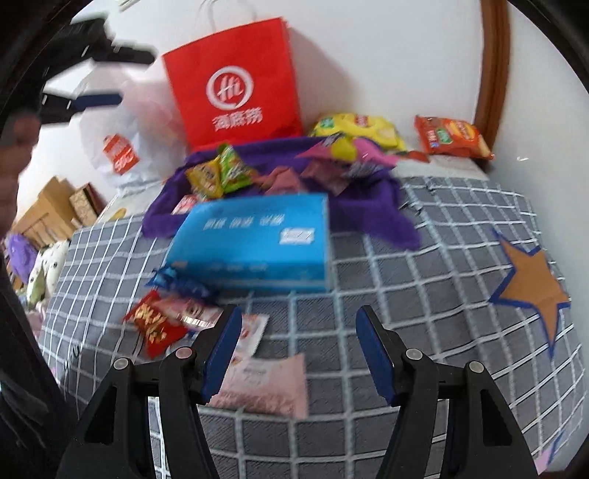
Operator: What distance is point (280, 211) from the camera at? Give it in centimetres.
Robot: Approximately 20.8 cm.
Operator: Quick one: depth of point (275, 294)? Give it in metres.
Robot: Approximately 0.220 m.
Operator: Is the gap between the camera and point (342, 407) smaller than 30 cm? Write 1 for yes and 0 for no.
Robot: 1
